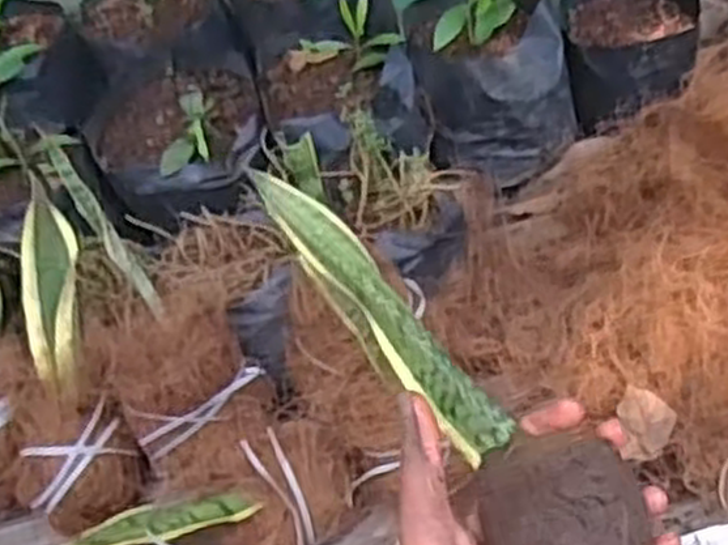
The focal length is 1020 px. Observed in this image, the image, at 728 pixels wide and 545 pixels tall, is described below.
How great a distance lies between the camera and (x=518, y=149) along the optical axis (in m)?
0.977

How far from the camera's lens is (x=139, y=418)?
84.7cm

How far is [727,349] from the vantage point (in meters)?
0.754

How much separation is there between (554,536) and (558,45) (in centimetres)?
65.7

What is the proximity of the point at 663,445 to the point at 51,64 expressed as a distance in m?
0.657

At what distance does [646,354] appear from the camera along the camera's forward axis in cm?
78.2

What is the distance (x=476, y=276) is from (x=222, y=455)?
275mm

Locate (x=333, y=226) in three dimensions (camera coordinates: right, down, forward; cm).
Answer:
(-1.3, -2.2, 50.9)

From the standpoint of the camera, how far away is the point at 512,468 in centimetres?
41.4

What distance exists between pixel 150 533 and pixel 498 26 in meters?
0.574

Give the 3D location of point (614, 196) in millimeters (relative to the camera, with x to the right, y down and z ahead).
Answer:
(212, -64, 842)

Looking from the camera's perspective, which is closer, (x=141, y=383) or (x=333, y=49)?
(x=141, y=383)

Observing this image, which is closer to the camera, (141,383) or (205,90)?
(141,383)

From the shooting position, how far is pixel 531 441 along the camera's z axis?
1.366 ft

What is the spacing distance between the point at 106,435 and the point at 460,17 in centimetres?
48.0

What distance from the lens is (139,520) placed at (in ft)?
2.246

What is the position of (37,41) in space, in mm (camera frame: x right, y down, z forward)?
(-305, -219, 1025)

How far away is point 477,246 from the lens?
0.899m

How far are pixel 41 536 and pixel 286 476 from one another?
235 mm

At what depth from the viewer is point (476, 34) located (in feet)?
3.233
